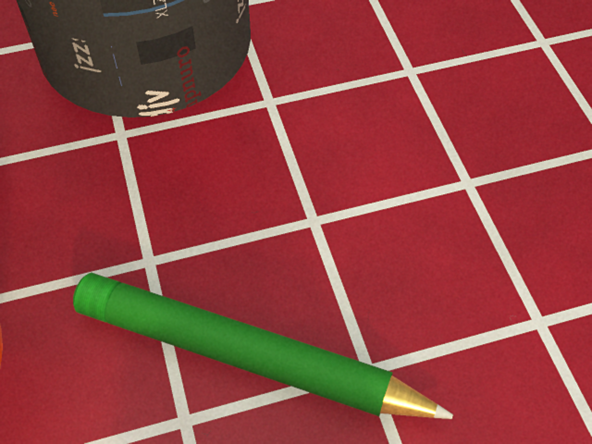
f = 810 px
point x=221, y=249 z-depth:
24.4 cm
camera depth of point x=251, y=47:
29.2 cm
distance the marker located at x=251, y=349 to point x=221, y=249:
4.1 cm
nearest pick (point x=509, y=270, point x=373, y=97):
Point x=509, y=270
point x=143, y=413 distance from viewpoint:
21.5 cm
